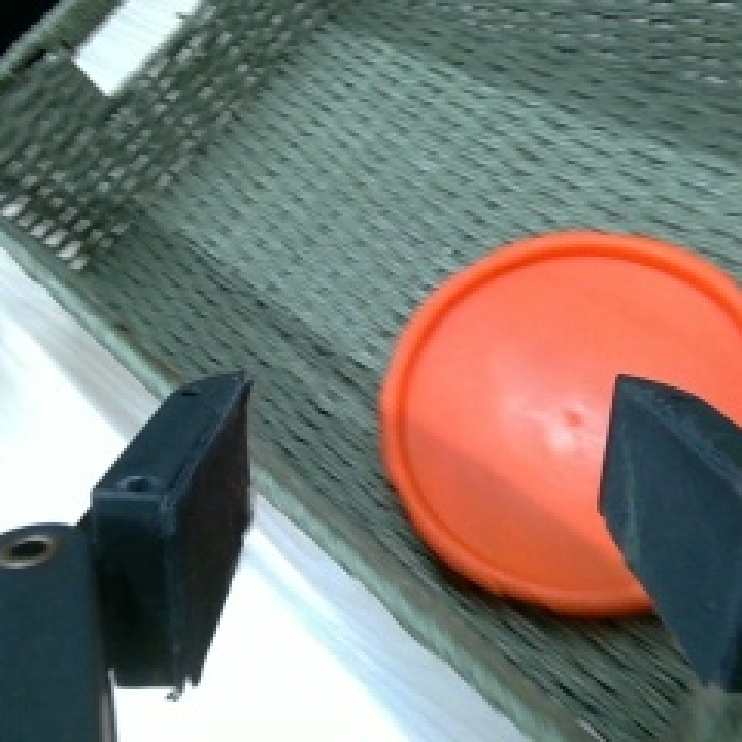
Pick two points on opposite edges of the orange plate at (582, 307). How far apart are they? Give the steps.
Physical size ≈ 15.0 cm
Edges: (440, 555), (719, 270)
Apparent size = √((719 − 440)² + (555 − 270)²) = 399 px
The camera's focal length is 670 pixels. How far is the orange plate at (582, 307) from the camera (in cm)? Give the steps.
Depth = focal length × physical size ÷ apparent size = 670 × 15.0 ÷ 399 = 25.2 cm
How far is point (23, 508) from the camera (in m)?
0.358
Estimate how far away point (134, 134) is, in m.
0.378
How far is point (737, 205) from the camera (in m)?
0.282
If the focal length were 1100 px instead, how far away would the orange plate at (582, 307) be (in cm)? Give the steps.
Depth = focal length × physical size ÷ apparent size = 1100 × 15.0 ÷ 399 = 41.4 cm
